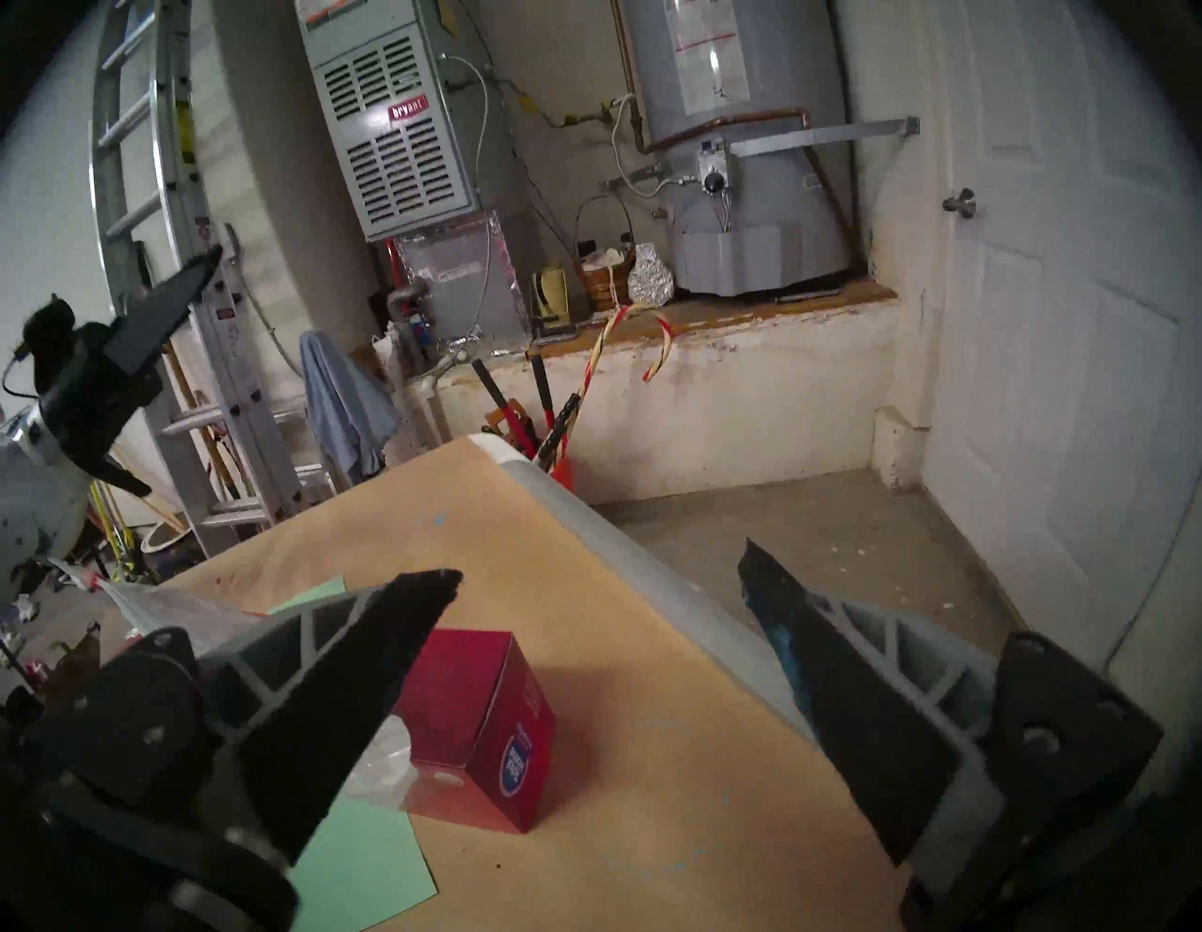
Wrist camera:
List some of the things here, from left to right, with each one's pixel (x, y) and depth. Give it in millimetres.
- blue cloth: [351, 416]; 1199 mm
- red cardboard box: [480, 723]; 169 mm
- brown wicker basket: [597, 283]; 1586 mm
- silver foil object: [651, 281]; 1565 mm
- gray water heater: [698, 62]; 1100 mm

